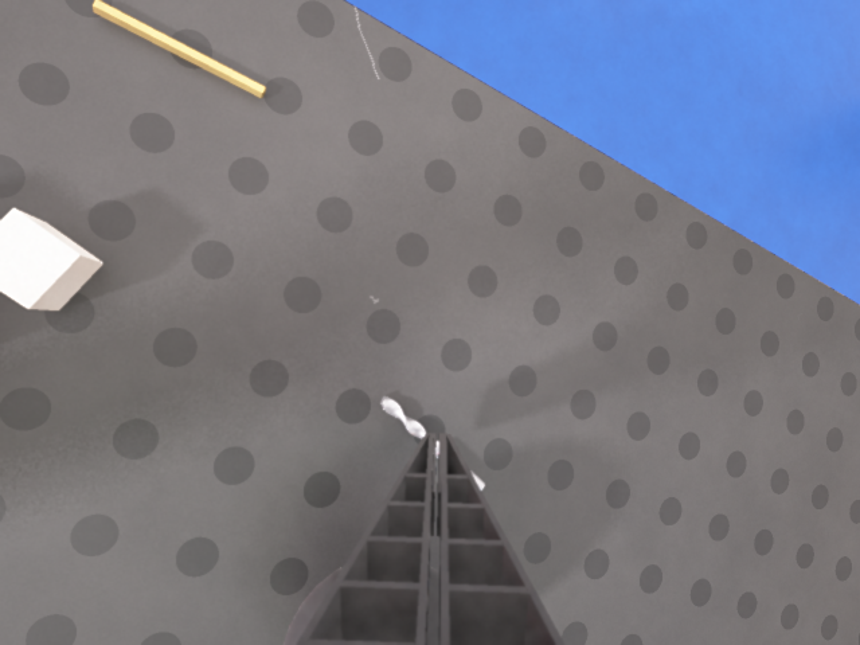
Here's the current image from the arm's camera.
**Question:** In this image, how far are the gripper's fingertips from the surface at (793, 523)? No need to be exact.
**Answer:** 222 mm

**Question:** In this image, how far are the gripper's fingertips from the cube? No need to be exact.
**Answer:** 138 mm

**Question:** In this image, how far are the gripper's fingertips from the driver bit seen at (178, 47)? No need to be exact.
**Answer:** 169 mm

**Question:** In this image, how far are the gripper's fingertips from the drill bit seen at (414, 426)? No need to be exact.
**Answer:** 17 mm

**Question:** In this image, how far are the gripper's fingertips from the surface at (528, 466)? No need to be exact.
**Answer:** 55 mm

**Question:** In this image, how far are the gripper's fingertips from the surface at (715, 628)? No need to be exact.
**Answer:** 191 mm

